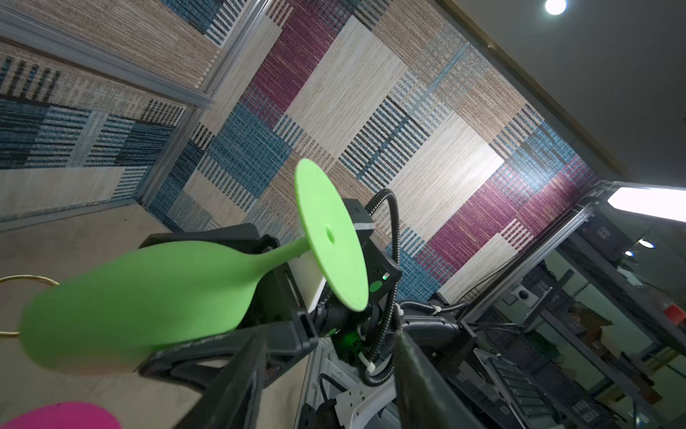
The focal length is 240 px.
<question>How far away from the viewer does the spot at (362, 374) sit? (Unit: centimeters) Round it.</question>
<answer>27 cm.</answer>
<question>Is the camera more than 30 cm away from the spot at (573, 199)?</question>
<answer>Yep.</answer>
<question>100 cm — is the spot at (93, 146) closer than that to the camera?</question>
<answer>Yep.</answer>
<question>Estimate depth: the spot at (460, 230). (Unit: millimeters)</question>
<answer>718 mm.</answer>
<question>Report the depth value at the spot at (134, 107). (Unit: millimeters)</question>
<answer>578 mm.</answer>
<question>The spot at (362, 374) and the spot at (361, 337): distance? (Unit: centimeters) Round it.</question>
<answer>4 cm.</answer>
